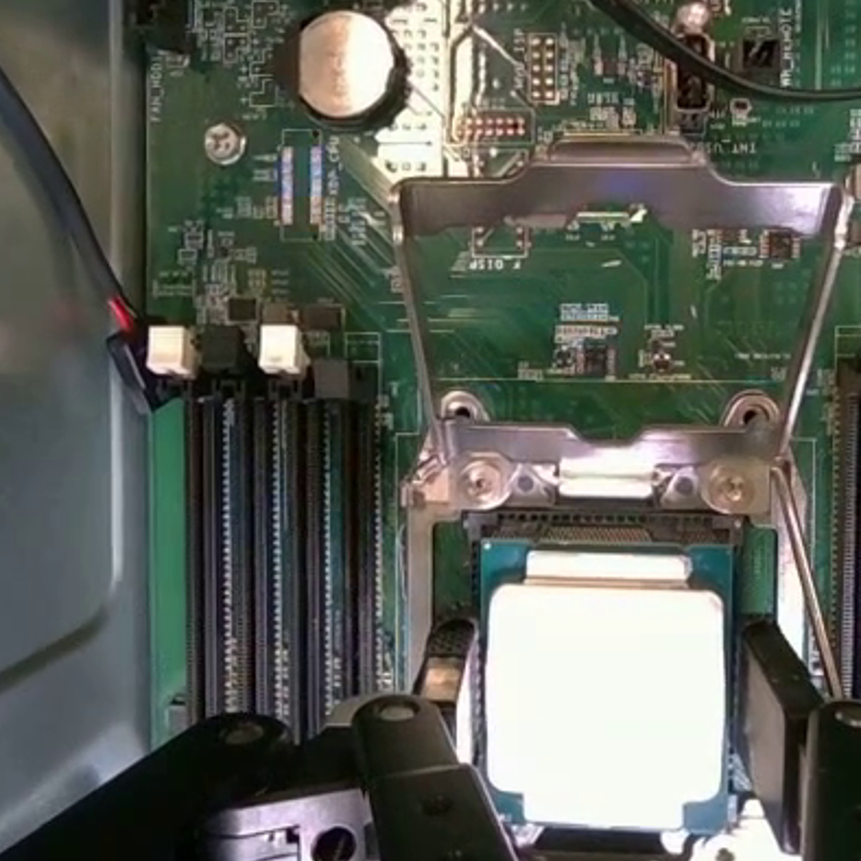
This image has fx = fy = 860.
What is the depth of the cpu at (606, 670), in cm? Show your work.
Physical size ~ 5.1 cm
Endpoints: (606, 525), (606, 827)
Size in pixels = 827 - 525 = 302 px
Distance = focal length * physical size / size in pixels = 860 * 5.1 / 302 = 14.5 cm
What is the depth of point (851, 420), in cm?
16.0
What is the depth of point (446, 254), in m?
0.166
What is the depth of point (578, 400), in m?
0.165
